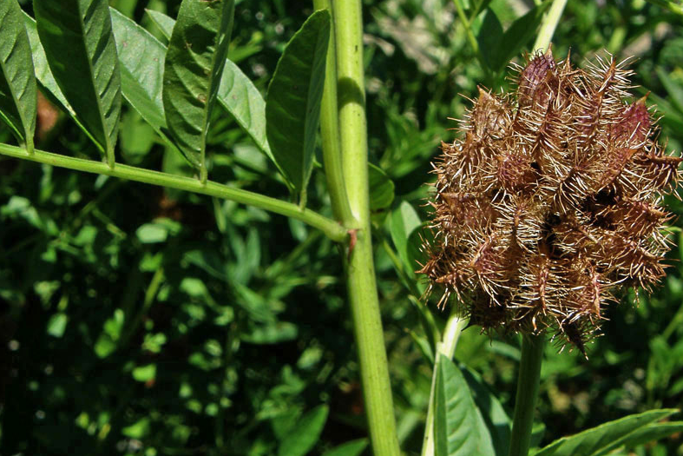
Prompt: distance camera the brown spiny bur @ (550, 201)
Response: 19.6 cm.

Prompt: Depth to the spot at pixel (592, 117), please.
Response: 20.0 cm.

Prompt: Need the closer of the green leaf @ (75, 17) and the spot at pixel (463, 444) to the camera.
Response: The green leaf @ (75, 17).

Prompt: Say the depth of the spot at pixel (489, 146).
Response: 20.2 cm.

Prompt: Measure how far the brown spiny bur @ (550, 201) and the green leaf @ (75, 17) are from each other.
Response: 6.6 cm.

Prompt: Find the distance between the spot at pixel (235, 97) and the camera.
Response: 22.4 cm.

